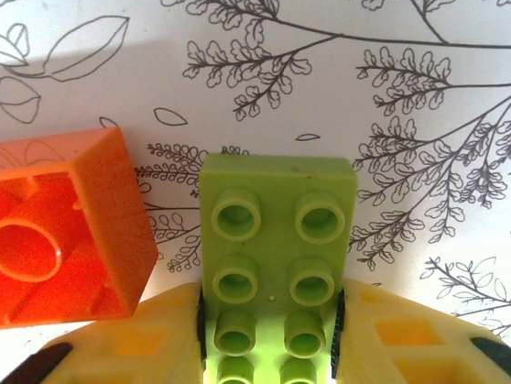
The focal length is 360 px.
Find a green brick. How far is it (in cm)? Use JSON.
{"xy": [273, 262], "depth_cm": 7.8}
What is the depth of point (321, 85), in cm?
7.2
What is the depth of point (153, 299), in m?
0.08
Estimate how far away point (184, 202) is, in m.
0.08
